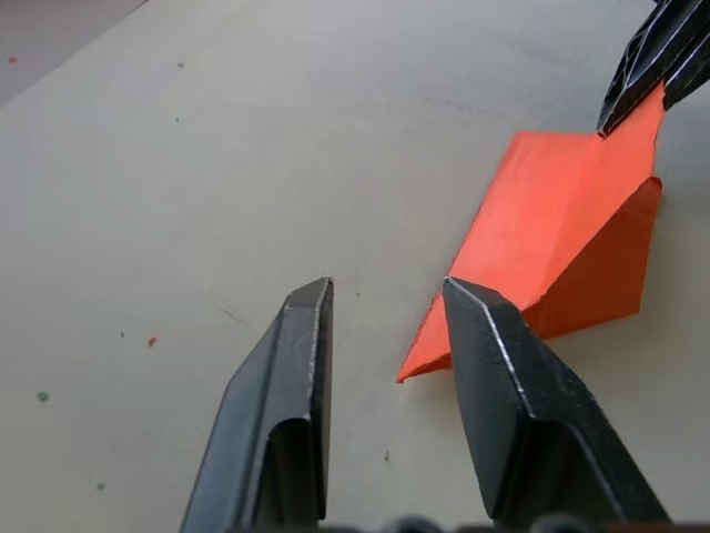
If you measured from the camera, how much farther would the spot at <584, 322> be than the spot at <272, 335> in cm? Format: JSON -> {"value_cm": 9.0}
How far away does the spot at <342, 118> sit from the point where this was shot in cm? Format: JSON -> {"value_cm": 22.6}
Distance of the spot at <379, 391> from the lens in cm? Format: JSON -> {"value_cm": 15.1}
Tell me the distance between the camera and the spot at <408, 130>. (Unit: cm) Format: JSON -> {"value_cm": 22.1}
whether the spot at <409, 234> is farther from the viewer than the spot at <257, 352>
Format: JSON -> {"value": true}
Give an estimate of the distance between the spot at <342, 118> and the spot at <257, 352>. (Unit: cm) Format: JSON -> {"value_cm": 17.9}
